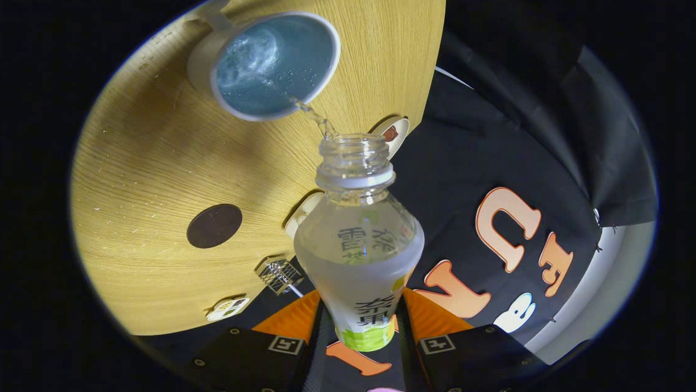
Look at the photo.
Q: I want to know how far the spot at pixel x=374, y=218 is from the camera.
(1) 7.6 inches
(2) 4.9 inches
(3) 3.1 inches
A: (3)
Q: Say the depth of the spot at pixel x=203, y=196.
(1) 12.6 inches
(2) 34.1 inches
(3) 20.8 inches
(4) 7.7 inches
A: (4)
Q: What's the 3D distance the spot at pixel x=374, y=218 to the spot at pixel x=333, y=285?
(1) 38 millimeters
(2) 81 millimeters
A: (1)
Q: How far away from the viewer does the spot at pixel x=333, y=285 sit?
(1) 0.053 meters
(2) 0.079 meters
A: (2)
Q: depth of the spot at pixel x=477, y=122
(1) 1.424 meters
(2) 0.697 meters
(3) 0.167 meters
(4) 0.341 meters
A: (2)
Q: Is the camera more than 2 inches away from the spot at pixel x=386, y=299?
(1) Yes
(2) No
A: (1)
